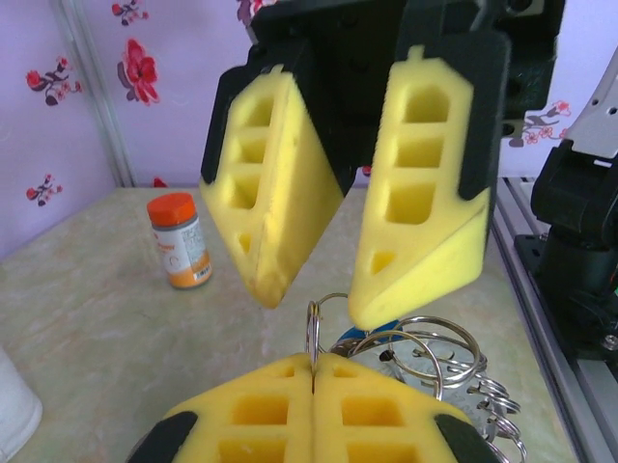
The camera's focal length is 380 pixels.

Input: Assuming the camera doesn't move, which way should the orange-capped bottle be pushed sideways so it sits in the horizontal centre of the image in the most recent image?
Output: right
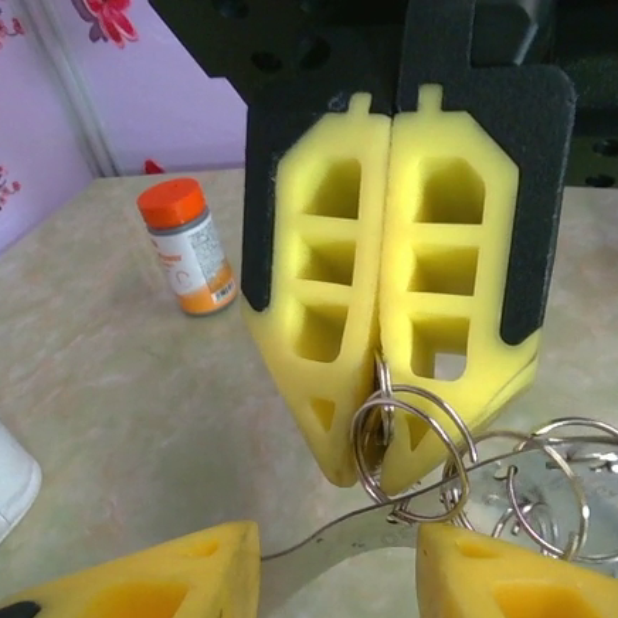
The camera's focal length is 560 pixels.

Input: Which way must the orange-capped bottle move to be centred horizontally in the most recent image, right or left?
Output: right
